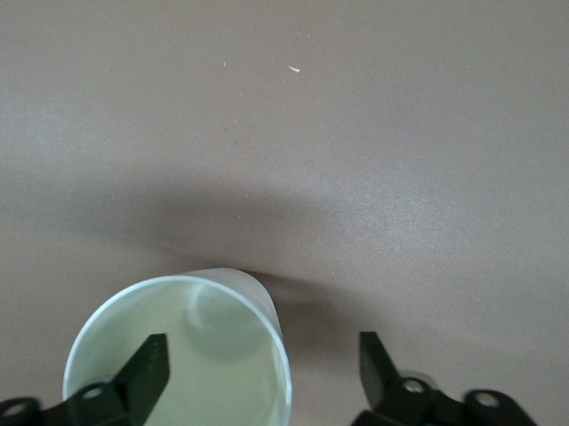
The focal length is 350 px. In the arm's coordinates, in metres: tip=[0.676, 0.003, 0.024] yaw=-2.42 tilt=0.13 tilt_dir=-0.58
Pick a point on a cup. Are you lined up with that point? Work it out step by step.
Cup: at (216, 314)
Spot straight below the gripper: (268, 324)
Offset right in the image ≈ -0.029 m
Offset up in the image ≈ 0.005 m
Image right, in the arm's axes = (cos(yaw), sin(yaw)) = (cos(-2.42), sin(-2.42)) = (-0.751, -0.661)
Image up, in the arm's axes = (-sin(yaw), cos(yaw)) = (0.661, -0.751)
Move = offset right × image right + offset up × image up = -0.029 × (-0.751, -0.661) + 0.005 × (0.661, -0.751) = (0.025, 0.015) m
Target = tip + move = (0.676, 0.003) + (0.025, 0.015) = (0.701, 0.018) m
Distance to move = √(0.025² + 0.015²) = 0.029 m
Lined up (within 0.02 m)? 0.029 ≥ 0.02, so no
